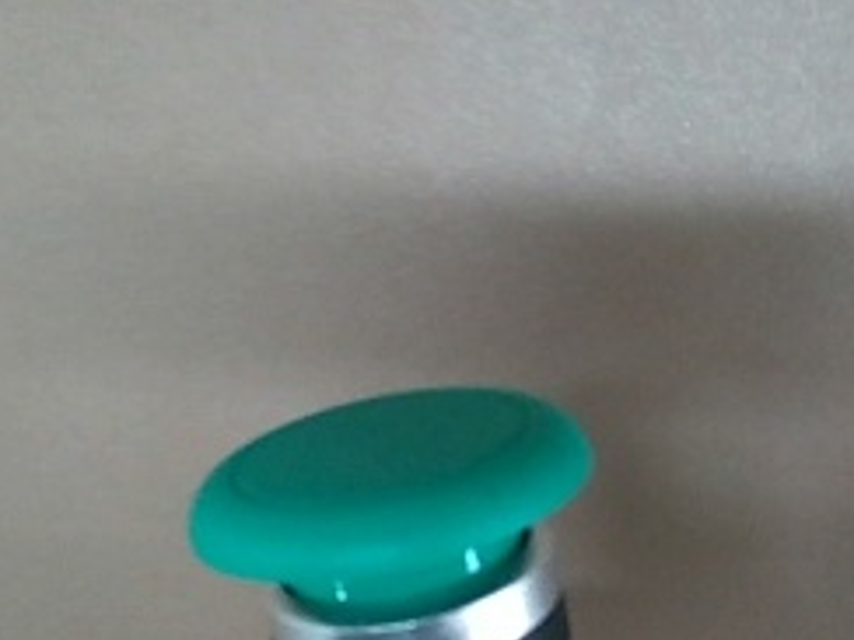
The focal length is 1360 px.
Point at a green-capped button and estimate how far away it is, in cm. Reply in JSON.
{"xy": [386, 505], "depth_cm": 12.4}
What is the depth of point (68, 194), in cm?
23.6
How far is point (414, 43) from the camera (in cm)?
22.5
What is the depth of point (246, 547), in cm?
12.5
